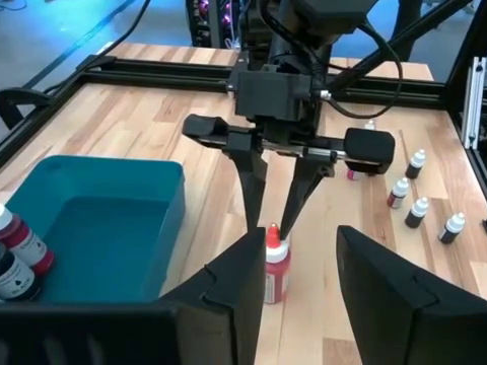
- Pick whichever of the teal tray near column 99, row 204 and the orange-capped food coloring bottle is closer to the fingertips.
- The orange-capped food coloring bottle
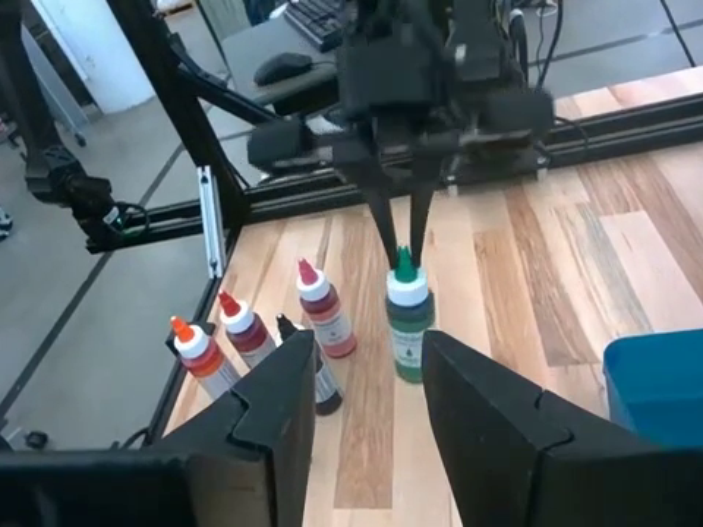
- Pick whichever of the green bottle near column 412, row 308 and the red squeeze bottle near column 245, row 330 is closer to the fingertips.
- The green bottle
